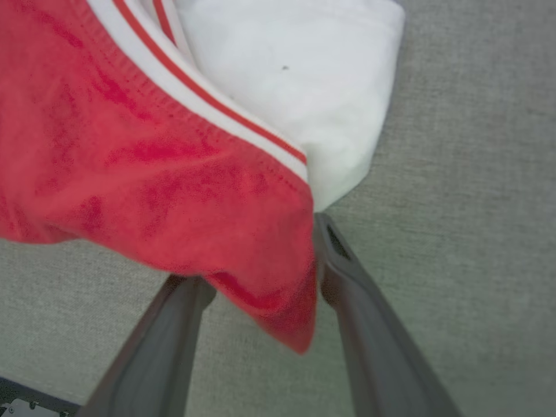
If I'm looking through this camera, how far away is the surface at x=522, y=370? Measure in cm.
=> 11
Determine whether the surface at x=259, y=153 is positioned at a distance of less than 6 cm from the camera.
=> no
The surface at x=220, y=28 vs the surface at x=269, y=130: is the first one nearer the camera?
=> no
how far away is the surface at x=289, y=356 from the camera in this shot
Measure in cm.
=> 12
